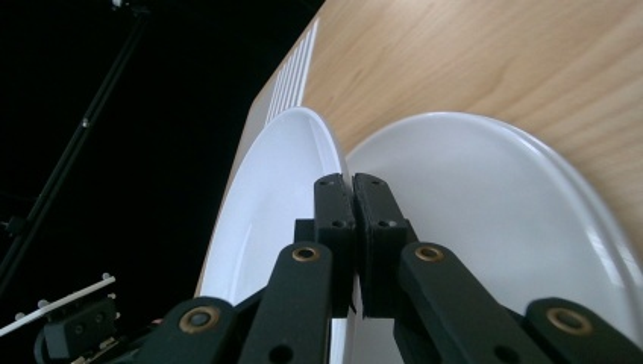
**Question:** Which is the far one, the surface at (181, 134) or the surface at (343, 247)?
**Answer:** the surface at (181, 134)

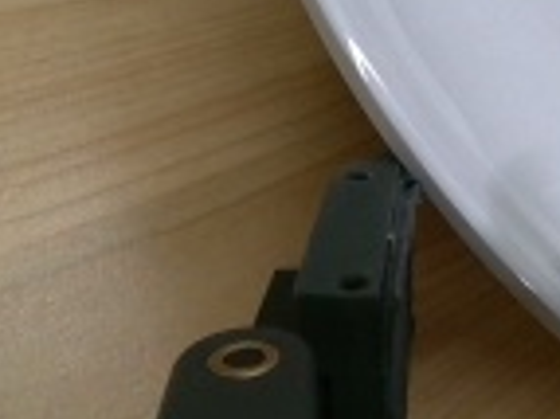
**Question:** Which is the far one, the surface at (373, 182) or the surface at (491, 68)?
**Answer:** the surface at (491, 68)

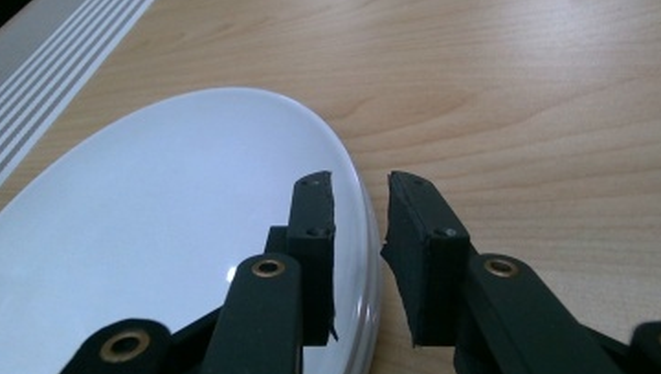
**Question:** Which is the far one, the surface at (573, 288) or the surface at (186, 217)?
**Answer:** the surface at (186, 217)

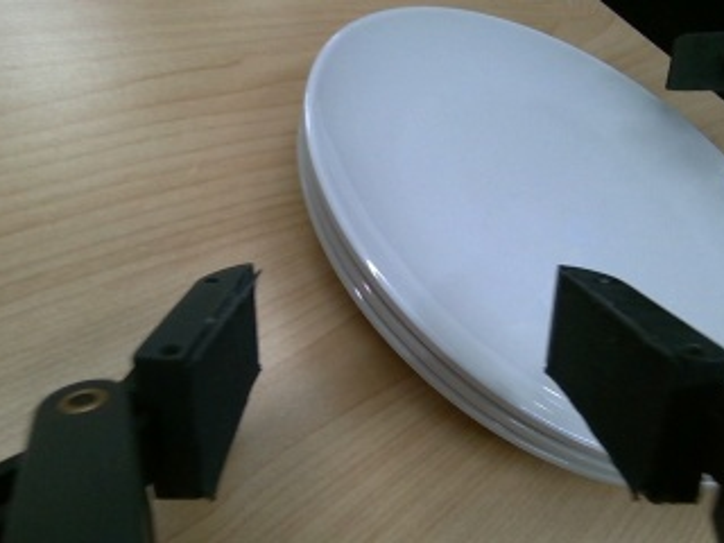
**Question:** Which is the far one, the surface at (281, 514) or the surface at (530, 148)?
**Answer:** the surface at (530, 148)

